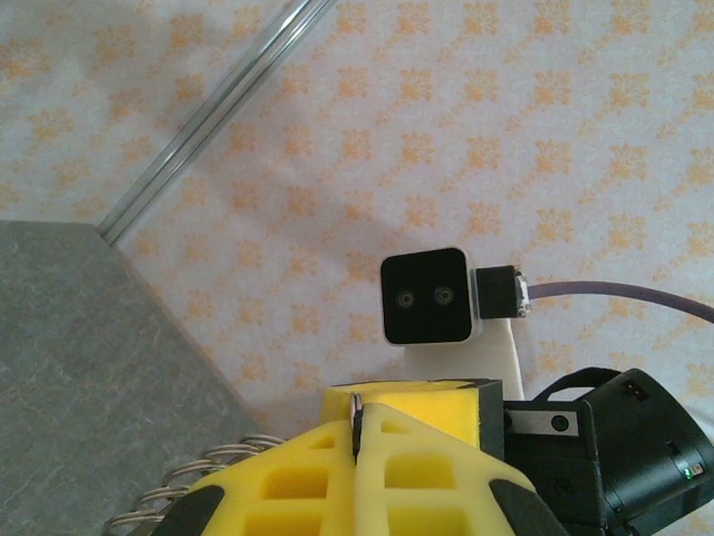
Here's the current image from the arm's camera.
Estimate how far from the lens the spot at pixel (259, 116) is. [mm] Reply in plain English. The spot at pixel (259, 116) sits about 697 millimetres away.
Please tell me the depth of the spot at pixel (637, 83) as seen from the camera. [mm] Reply in plain English. Roughly 576 millimetres.
i need the depth for the spot at pixel (482, 216)
[mm] Reply in plain English. Close to 634 millimetres.
From where this photo was taken, how far away is the spot at pixel (683, 168)? [mm] Reply in plain English. About 571 millimetres from the camera.
How far is the spot at pixel (201, 31) from me, looking through this camera? [mm] Reply in plain English. The camera is 569 millimetres from the spot at pixel (201, 31).
